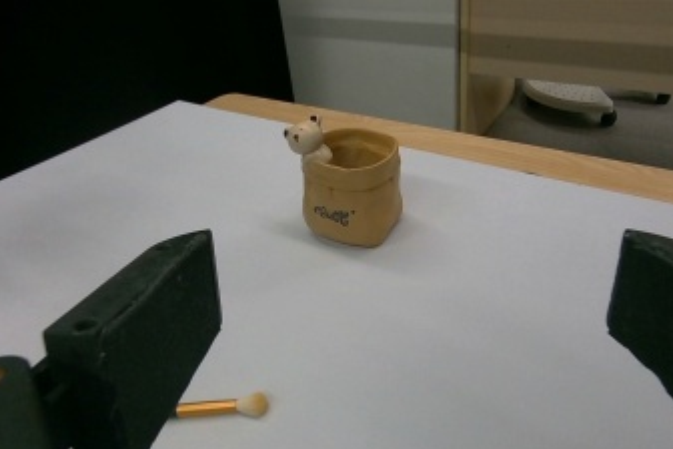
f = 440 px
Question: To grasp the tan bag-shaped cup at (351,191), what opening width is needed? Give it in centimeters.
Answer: 7.5

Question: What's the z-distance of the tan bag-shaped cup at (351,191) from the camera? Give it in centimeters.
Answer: 32.6

